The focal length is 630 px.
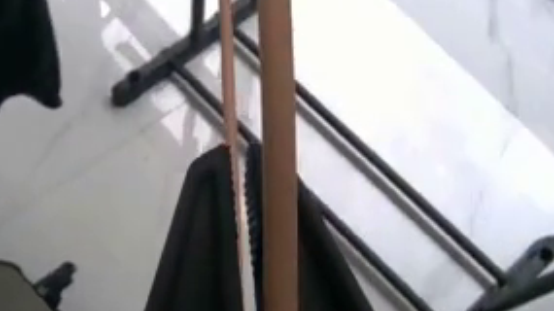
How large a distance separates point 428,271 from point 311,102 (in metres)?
0.37

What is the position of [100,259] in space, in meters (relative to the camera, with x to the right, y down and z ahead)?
(-0.306, 0.179, 1.049)

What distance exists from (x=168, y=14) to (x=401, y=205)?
59.2 centimetres

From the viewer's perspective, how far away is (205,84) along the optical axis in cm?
121.9

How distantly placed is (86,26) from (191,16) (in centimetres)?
23.9

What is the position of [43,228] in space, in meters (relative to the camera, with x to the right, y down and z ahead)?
(-0.408, 0.127, 1.051)

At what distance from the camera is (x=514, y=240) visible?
118.3cm

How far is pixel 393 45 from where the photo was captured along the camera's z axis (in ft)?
4.33

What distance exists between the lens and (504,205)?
1.21m

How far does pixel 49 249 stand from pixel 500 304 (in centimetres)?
73.8

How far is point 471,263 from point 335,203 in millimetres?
255

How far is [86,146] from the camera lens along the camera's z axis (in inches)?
44.52

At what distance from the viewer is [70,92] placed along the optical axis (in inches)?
45.44

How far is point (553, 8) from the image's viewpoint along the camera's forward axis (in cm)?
141.2

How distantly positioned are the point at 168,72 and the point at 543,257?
746 millimetres

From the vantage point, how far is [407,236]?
3.787 feet

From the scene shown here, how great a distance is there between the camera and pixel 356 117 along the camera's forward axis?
124.0 centimetres

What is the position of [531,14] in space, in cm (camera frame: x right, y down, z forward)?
(51.8, -29.1, 139.7)
